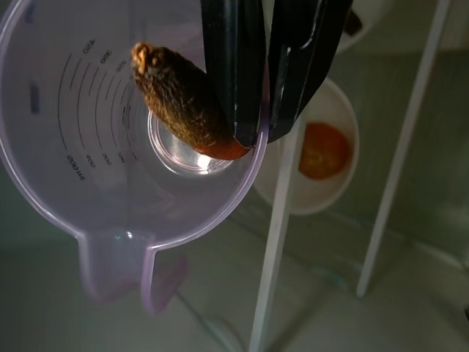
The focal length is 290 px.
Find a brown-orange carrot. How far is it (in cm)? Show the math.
Location: (179, 99)
Edges: (149, 43), (216, 158)
Size in pixels = sqrt((216 - 149)^2 + (158 - 43)^2) = 133 px
Physical size ≈ 4.2 cm
Depth = focal length * physical size / size in pixels = 290 * 4.2 / 133 = 9.2 cm
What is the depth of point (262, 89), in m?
0.075
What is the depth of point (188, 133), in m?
0.092
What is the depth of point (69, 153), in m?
0.131
